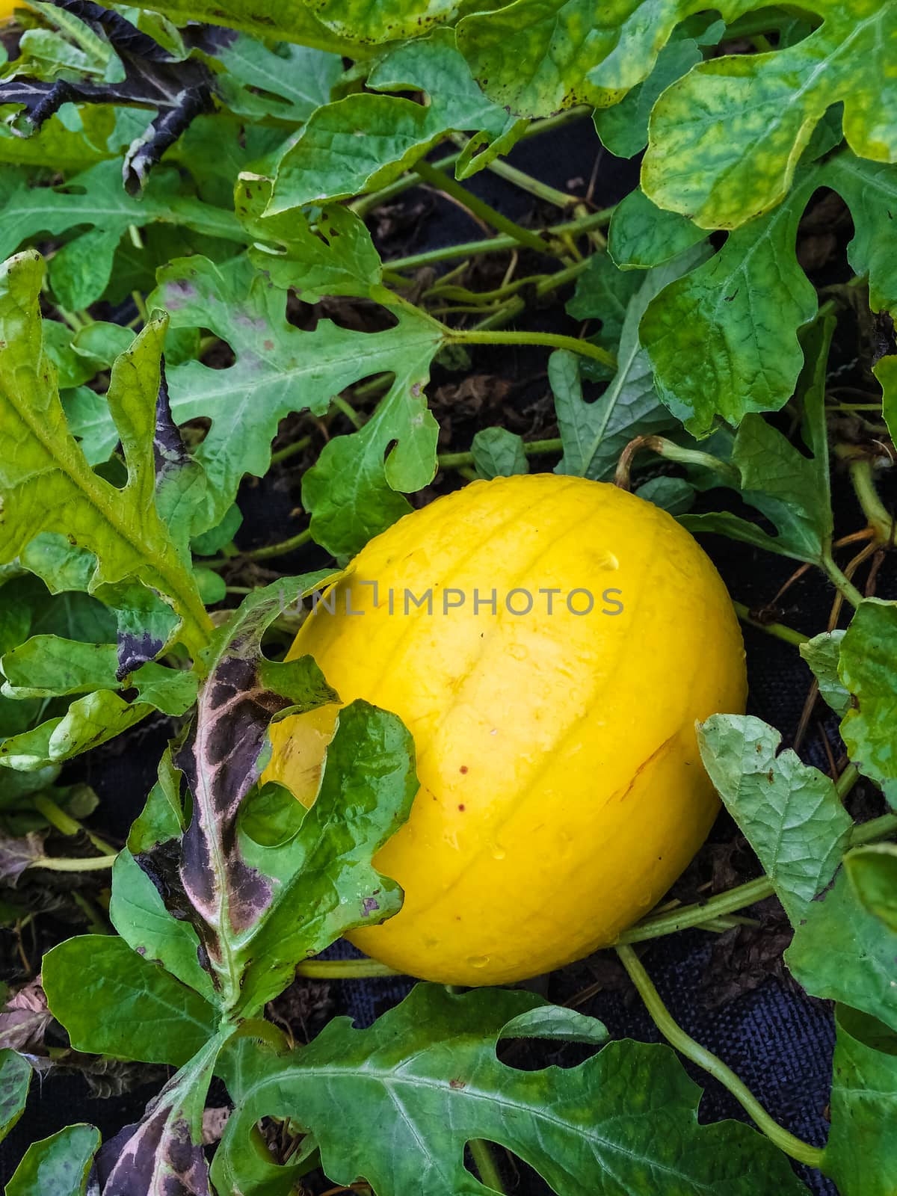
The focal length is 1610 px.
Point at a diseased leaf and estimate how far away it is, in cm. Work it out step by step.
Position in the image: (292, 860)
Opposite edges: (249, 1014), (306, 577)
Span in pixels = √((306 - 249)² + (1014 - 577)²) = 441 px
Physical span ≈ 18.0 cm
Depth = focal length · physical span / span in pixels = 1610 · 18.0 / 441 = 65.7 cm
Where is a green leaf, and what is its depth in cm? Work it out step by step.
Position in the image: (334, 852)
Opposite edges: (255, 1010), (396, 717)
Span in pixels = √((396 - 255)² + (1010 - 717)²) = 325 px
Physical span ≈ 13.0 cm
Depth = focal length · physical span / span in pixels = 1610 · 13.0 / 325 = 64.4 cm
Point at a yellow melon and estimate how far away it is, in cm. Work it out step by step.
Position in the image: (529, 717)
Opposite edges: (493, 984), (558, 478)
Span in pixels = √((558 - 493)² + (984 - 478)²) = 510 px
Physical span ≈ 21.4 cm
Depth = focal length · physical span / span in pixels = 1610 · 21.4 / 510 = 67.6 cm
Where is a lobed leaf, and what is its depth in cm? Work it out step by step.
Position in the image: (777, 805)
Opposite edges: (721, 714), (824, 886)
Span in pixels = √((824 - 721)² + (886 - 714)²) = 200 px
Physical span ≈ 7.9 cm
Depth = focal length · physical span / span in pixels = 1610 · 7.9 / 200 = 63.6 cm
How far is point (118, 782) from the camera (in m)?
0.930
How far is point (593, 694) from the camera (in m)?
0.661
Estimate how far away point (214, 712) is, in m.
0.673
